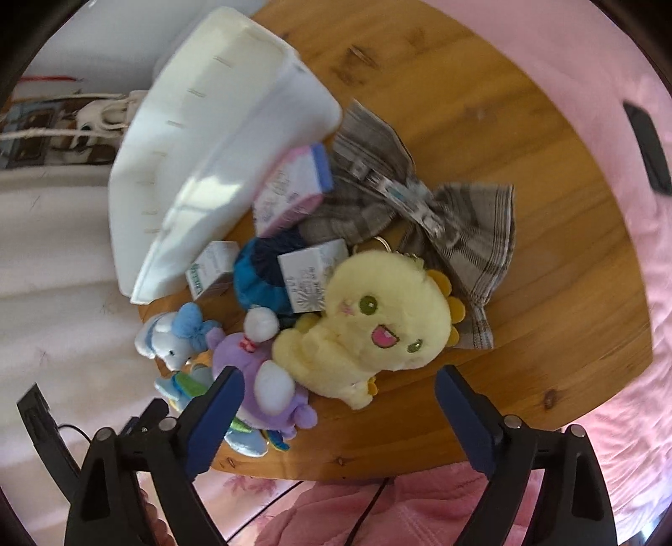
- Which sits closer to the camera, the yellow plush chick at pixel [378, 324] or the spot at pixel [181, 177], in this frame?
- the yellow plush chick at pixel [378, 324]
- What depth would a depth sensor at the camera report for the grey plaid fabric bow at pixel [441, 214]? Roughly is fine.
- ~139 millimetres
- Estimate how far from the lens the spot at pixel [487, 431] is. Roughly is fine.
- ~66 millimetres
- What's the camera depth reading for the spot at pixel [434, 250]? Roughly is fine.
- ~151 millimetres
- What's the distance to the spot at pixel [501, 381] from the camera position? Roughly is fine.
- ~156 millimetres
- I'd like to know which is nearer the camera: the spot at pixel [217, 245] or the spot at pixel [373, 125].
- the spot at pixel [373, 125]
